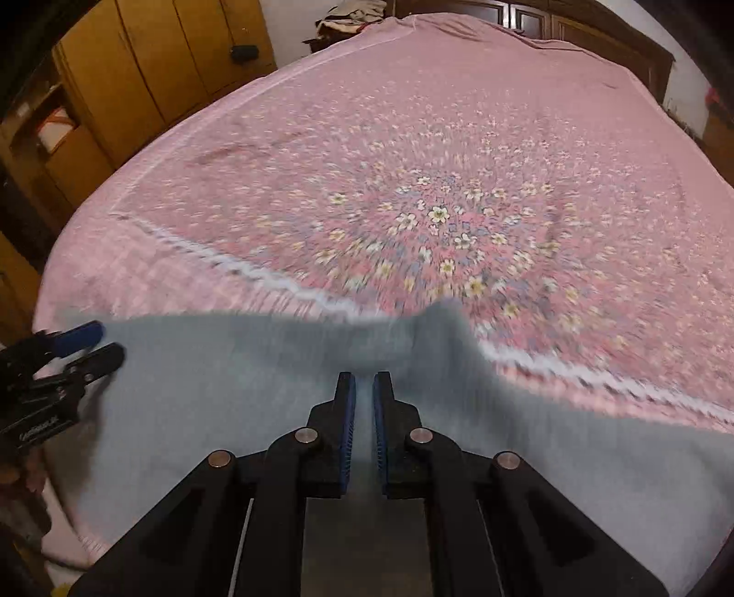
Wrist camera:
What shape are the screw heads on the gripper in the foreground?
The screw heads are round.

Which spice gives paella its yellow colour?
Saffron

how much farther is the small peak at pixel (442, 316) compared to the point at (341, 462)
Roughly is fine.
0.06 meters

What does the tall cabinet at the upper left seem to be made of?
The cabinet seems to be made of wood.

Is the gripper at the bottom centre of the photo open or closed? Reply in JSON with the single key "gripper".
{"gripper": "slightly open"}

Tell me which of the point at (505, 82) and the pink floral bedspread at pixel (436, 183) is more distant from the lens.
the point at (505, 82)

